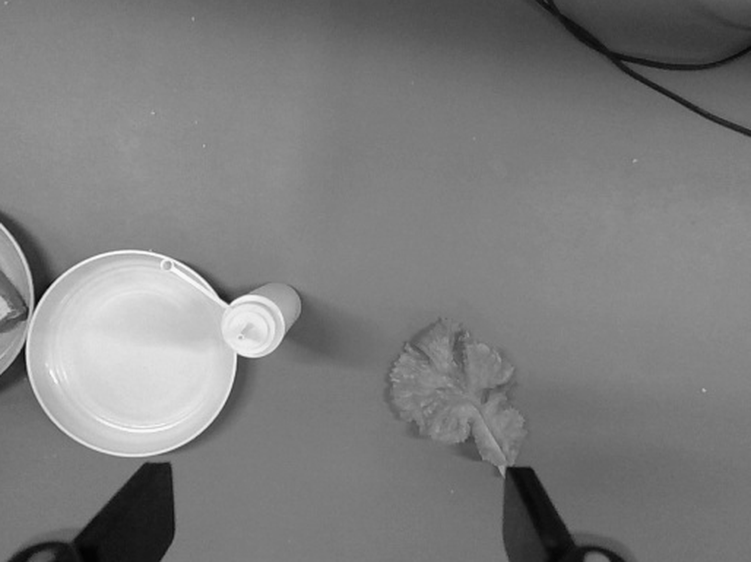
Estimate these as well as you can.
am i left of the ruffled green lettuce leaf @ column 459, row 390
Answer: yes
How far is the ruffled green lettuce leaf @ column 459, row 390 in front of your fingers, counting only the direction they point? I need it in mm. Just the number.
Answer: 390
